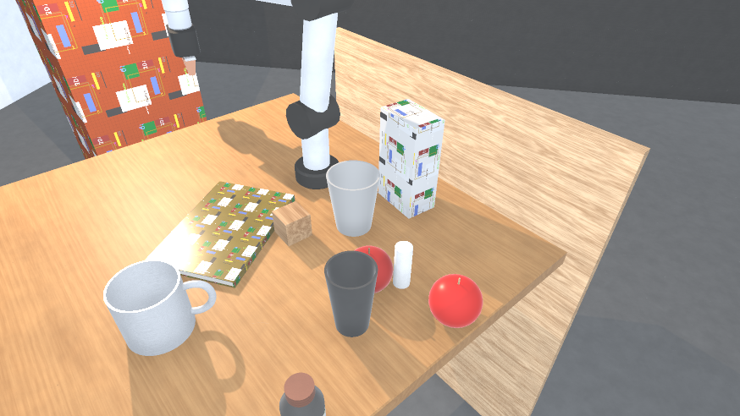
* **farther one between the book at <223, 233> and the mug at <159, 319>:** the book
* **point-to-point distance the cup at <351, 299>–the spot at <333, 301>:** 3.2 cm
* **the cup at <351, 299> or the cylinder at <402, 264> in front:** the cup
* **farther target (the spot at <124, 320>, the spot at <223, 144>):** the spot at <223, 144>
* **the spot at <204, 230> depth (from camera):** 77.6 cm
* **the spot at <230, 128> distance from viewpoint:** 108.2 cm
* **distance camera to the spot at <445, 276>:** 63.1 cm
